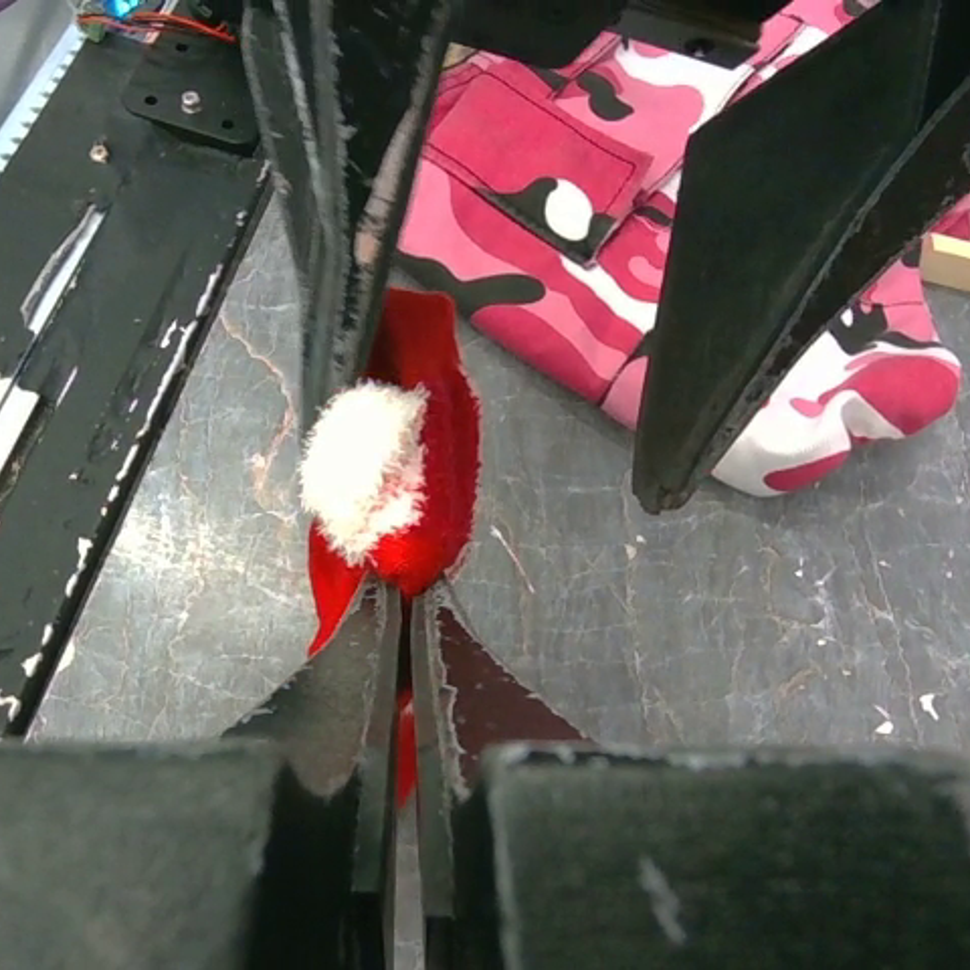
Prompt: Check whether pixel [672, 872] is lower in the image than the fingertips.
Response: Yes.

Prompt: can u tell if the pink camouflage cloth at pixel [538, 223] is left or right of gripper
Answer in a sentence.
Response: The pink camouflage cloth at pixel [538, 223] lies to the gripper's right.

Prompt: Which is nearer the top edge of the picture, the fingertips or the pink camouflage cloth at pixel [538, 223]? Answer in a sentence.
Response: The pink camouflage cloth at pixel [538, 223] is nearer the top of the picture than the fingertips.

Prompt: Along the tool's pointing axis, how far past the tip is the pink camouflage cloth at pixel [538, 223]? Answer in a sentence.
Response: Along where the gripper points, the separation between its tips and the pink camouflage cloth at pixel [538, 223] is 27.2cm.

